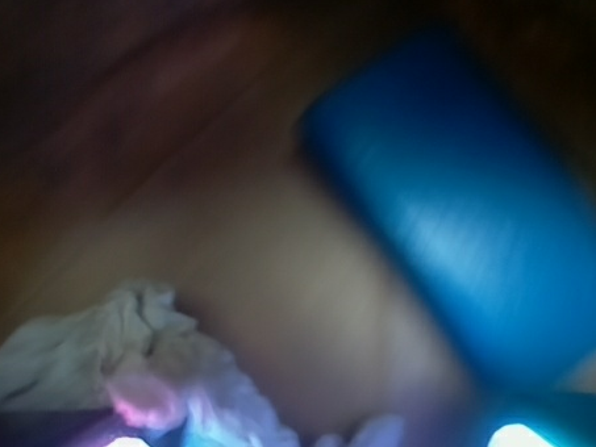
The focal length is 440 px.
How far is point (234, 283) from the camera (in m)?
0.095
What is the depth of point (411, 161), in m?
0.090
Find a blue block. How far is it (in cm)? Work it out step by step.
Location: (516, 262)
Opposite edges: (366, 68), (586, 357)
Apparent size = √((586 − 366)² + (357 − 68)²) = 363 px
Physical size ≈ 7.6 cm
Depth = focal length × physical size ÷ apparent size = 440 × 7.6 ÷ 363 = 9.2 cm
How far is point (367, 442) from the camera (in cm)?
9.2
